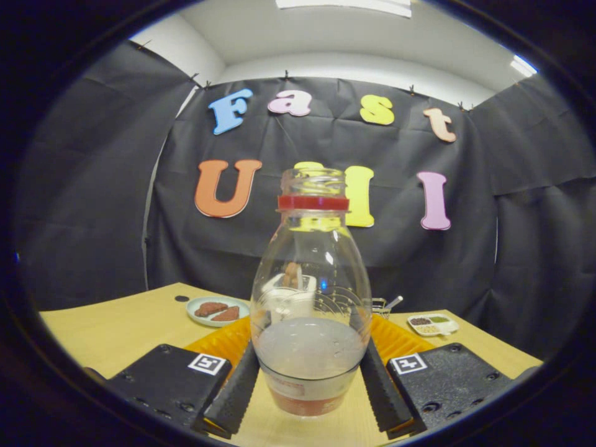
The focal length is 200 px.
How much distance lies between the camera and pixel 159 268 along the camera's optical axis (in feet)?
2.696

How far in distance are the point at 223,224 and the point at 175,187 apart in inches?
13.94

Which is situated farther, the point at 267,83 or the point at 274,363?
the point at 267,83

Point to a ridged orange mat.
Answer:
(403, 342)

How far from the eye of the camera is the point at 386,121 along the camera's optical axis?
840 mm

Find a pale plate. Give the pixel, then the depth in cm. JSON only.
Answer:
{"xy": [207, 321], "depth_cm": 42.2}

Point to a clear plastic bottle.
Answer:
(310,298)

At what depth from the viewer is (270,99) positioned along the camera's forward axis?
36.69 inches

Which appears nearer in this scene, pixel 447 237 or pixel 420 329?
pixel 420 329

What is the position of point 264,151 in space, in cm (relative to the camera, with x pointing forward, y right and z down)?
(86.8, -15.7, -37.5)

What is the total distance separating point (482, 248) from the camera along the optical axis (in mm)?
682

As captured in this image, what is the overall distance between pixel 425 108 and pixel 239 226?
1.266 metres

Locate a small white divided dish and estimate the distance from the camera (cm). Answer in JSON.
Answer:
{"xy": [433, 324], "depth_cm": 45.3}

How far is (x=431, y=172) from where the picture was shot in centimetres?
76.6

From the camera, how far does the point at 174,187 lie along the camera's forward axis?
85.3 cm

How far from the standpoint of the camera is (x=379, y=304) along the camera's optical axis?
55.9 centimetres

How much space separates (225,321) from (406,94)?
1.530 m

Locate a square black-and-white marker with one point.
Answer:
[207,364]

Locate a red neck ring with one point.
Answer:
[313, 202]

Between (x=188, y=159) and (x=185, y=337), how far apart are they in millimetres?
909

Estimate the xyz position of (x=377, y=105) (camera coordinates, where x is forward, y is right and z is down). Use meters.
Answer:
(0.861, 0.415, -0.735)

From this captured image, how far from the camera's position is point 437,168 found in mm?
767

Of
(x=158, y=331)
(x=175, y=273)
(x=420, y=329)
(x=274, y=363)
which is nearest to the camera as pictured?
(x=274, y=363)
